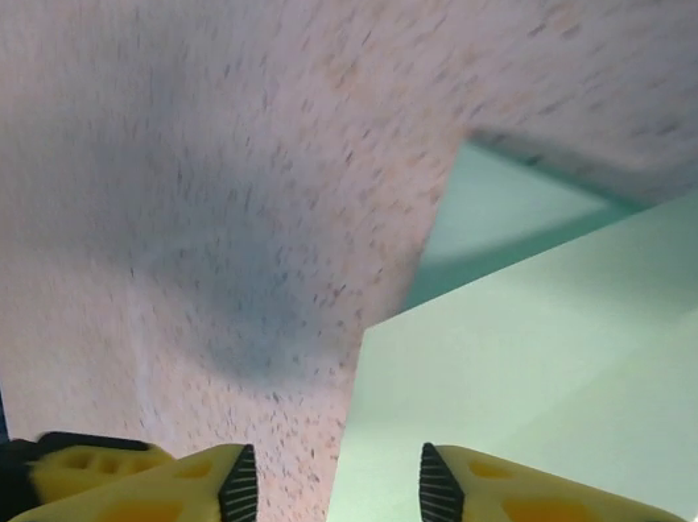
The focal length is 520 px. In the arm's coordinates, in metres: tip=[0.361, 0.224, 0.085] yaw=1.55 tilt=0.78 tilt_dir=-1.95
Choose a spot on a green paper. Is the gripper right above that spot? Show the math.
Green paper: at (471, 364)
Going straight down, the gripper lands at: (520, 355)
Error right in the image ≈ -0.016 m
Error up in the image ≈ -0.006 m
Image right, in the arm's axes = (cos(yaw), sin(yaw)) = (cos(1.55), sin(1.55)) = (0.021, 1.000)
Image up, in the arm's axes = (-sin(yaw), cos(yaw)) = (-1.000, 0.021)
Move = error right × image right + error up × image up = -0.016 × (0.021, 1.000) + (-0.006) × (-1.000, 0.021) = (0.006, -0.016) m
Goal = tip + move = (0.361, 0.224) + (0.006, -0.016) = (0.367, 0.208) m
Length of the move = √(0.006² + (-0.016)²) = 0.017 m
Lined up (within 0.02 m)? 0.017 < 0.02, so yes
